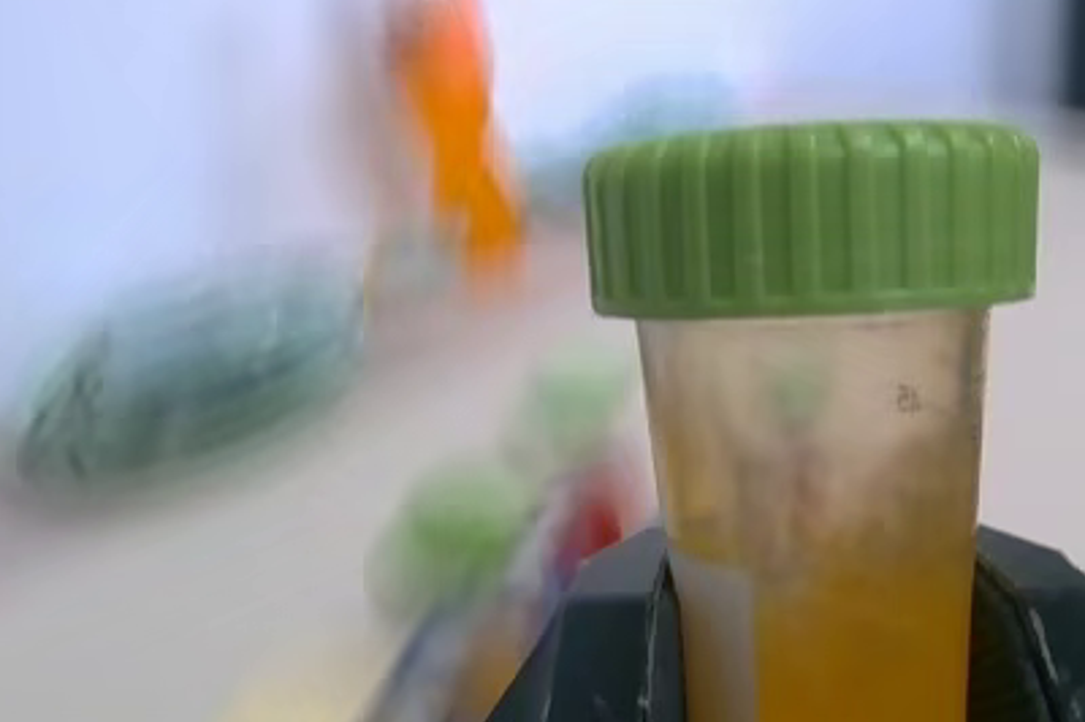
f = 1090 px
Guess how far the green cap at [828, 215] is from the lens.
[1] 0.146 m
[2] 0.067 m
2
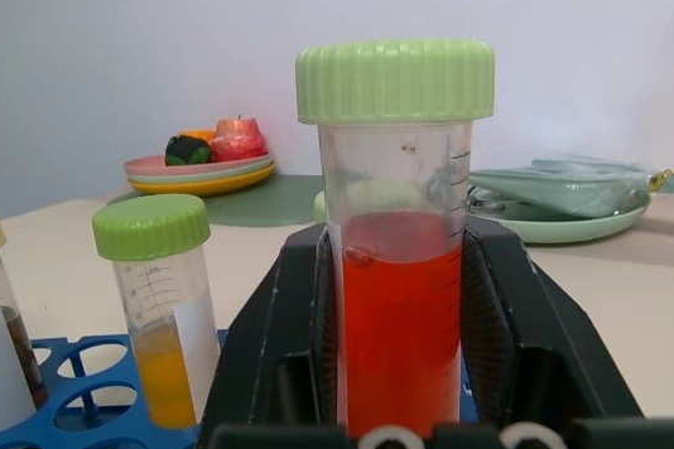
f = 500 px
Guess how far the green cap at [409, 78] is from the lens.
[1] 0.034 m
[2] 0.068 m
2
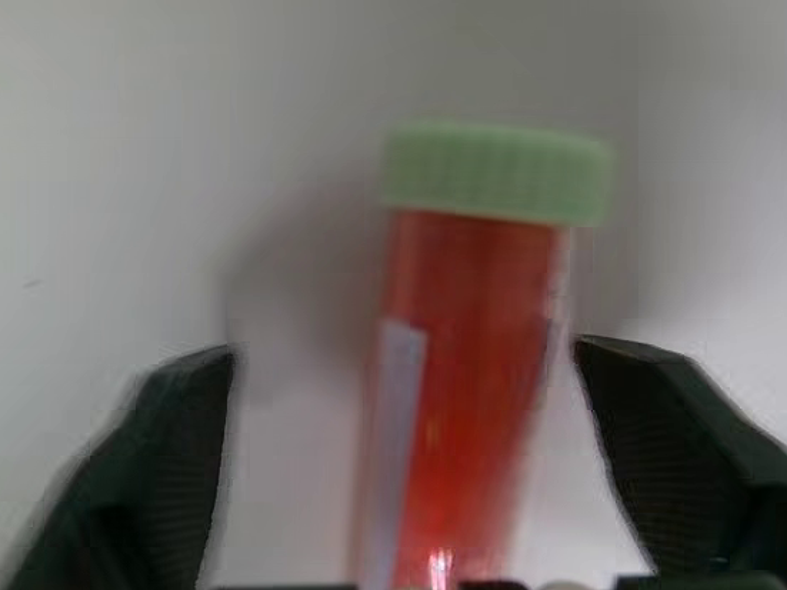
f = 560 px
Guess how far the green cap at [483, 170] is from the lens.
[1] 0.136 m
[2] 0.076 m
2
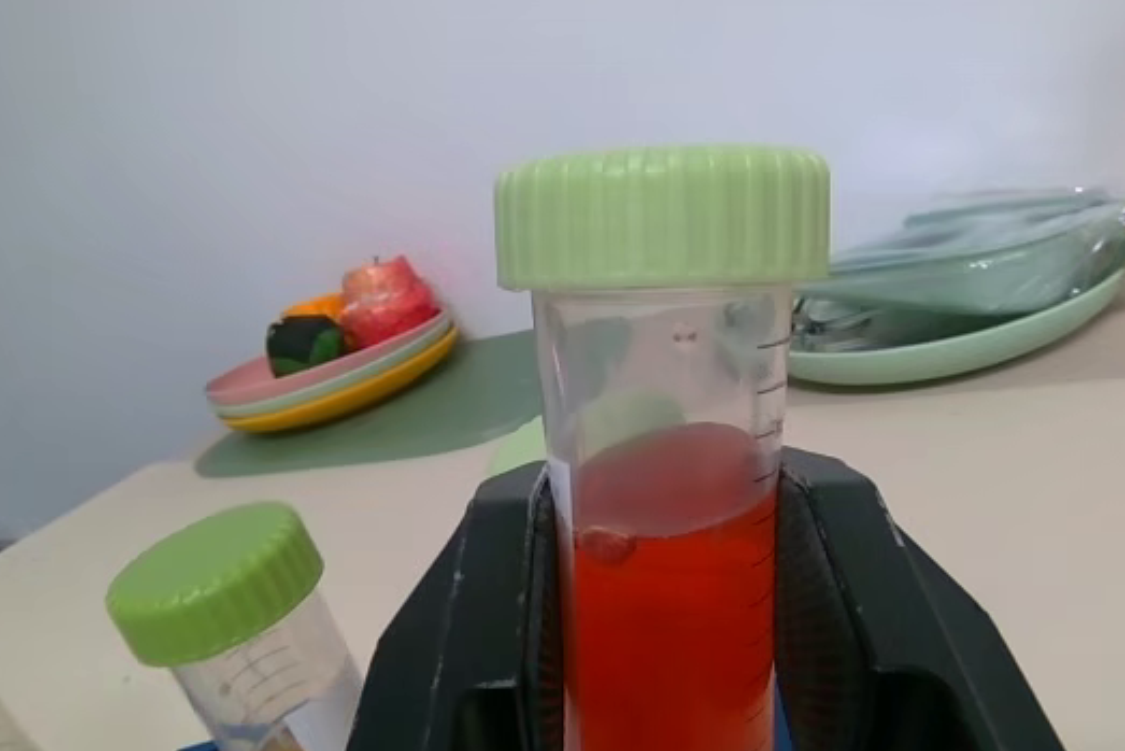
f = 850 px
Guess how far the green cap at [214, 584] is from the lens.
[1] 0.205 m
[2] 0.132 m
2
